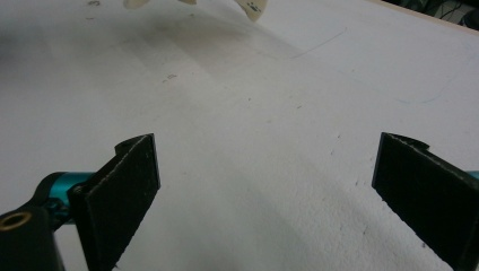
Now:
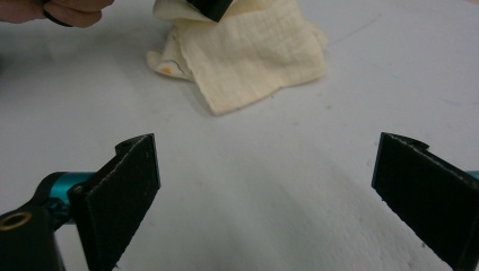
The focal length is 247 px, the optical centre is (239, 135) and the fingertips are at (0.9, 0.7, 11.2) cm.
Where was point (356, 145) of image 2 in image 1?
[322, 138]
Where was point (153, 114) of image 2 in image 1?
[141, 115]
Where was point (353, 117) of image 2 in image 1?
[320, 115]
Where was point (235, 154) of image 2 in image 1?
[216, 147]
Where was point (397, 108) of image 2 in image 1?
[359, 107]
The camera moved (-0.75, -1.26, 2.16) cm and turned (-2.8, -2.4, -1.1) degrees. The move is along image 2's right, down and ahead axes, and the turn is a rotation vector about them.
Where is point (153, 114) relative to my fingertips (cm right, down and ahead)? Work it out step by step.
Match in image 1: (141, 115)
Lens distortion: small
With the camera's turn undone = (141, 115) rotated by (2.8, 2.4, 1.1) degrees = (153, 101)
Shift in y = 101 − 114 = -13 px
Pixels from centre = 101 − 135 = -34 px
Depth = (focal length × move down − pixels from centre × move ahead) / shift = (247 × (-1.26) − (-34) × 2.16) / (-13) = (-311.22 − (-73.44)) / (-13) = -237.78 / (-13) = 18.3 cm
Right of the camera = (x − centre x) × depth / focal length = (153 − 239) × 18.3 / 247 = -6.4 cm
Down from the camera = (y − centre y) × depth / focal length = (114 − 135) × 18.3 / 247 = -1.6 cm
Offset = (right, down, depth) − fingertips = (-6.4, -1.6, 18.3) − (0.9, 0.7, 11.2) = (-7.3, -2.3, 7.1) cm
Is that point where the fingertips would close? no
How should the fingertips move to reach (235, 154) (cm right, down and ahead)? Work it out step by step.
Match in image 1: (216, 147)
Lens distortion: small
With the camera's turn undone = (216, 147) rotated by (2.8, 2.4, 1.1) degrees = (226, 135)
Shift in y = 135 − 154 = -19 px
Pixels from centre = 135 − 135 = 0 px
Depth = (focal length × move down − pixels from centre × move ahead) / shift = (247 × (-1.26) − 0 × 2.16) / (-19) = (-311.22 − 0) / (-19) = -311.22 / (-19) = 16.4 cm
Right of the camera = (x − centre x) × depth / focal length = (235 − 239) × 16.4 / 247 = -0.3 cm
Down from the camera = (y − centre y) × depth / focal length = (154 − 135) × 16.4 / 247 = 1.3 cm
Offset = (right, down, depth) − fingertips = (-0.3, 1.3, 16.4) − (0.9, 0.7, 11.2) = (-1.2, 0.6, 5.2) cm
Is that point where the fingertips would close? no
